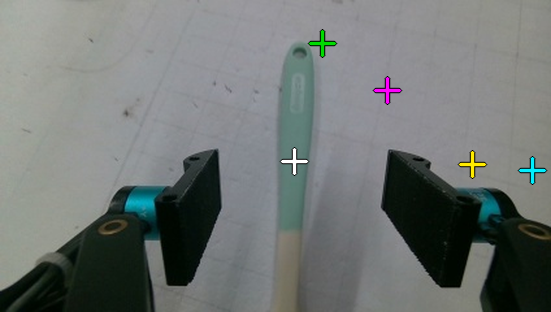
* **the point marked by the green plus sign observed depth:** 17.2 cm
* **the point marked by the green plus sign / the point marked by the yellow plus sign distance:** 10.8 cm
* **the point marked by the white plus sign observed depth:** 15.1 cm
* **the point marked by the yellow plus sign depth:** 14.9 cm
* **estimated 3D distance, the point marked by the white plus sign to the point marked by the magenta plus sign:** 6.9 cm
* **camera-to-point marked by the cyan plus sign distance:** 14.8 cm
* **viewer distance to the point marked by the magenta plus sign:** 16.2 cm
